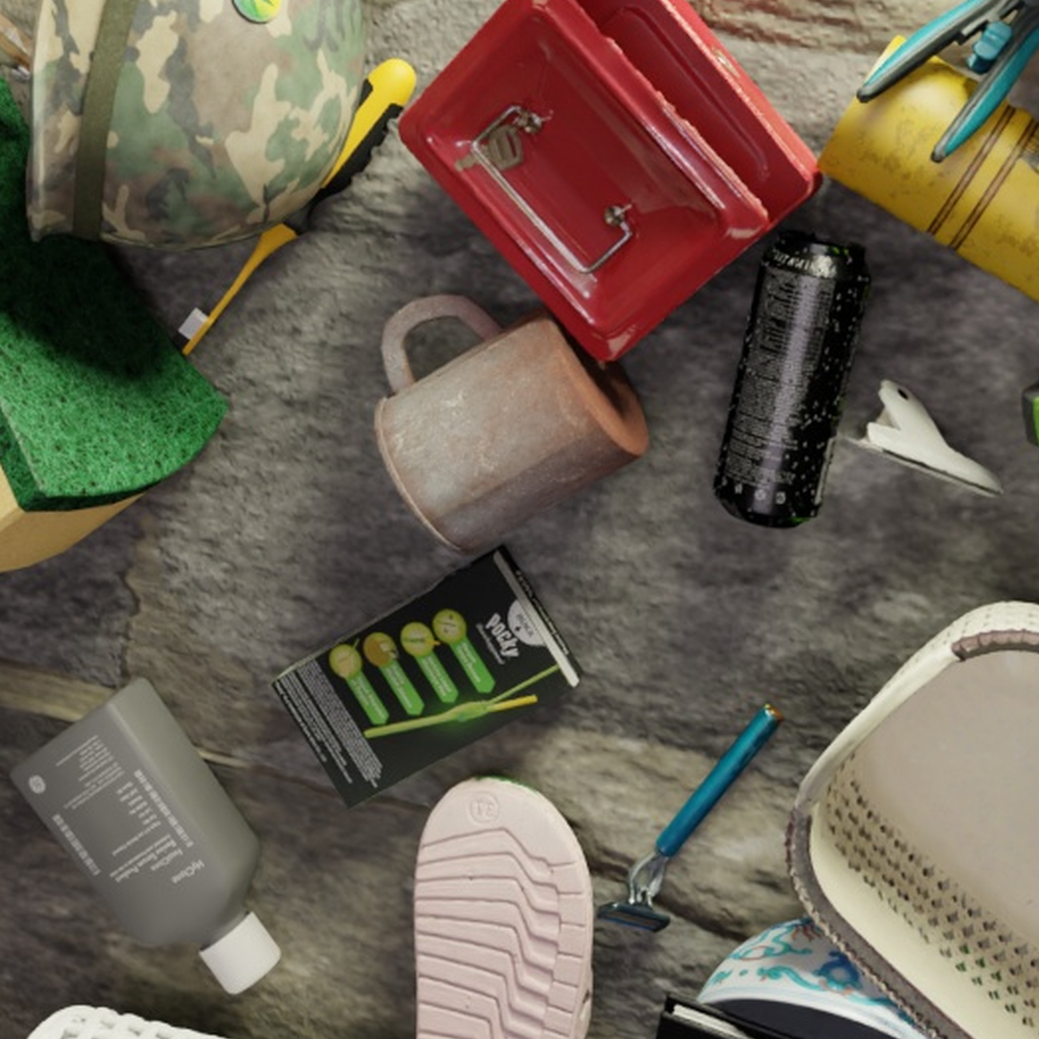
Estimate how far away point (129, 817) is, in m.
0.992
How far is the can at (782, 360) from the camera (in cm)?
86.2
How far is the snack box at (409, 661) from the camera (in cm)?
96.2
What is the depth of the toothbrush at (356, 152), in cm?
92.9
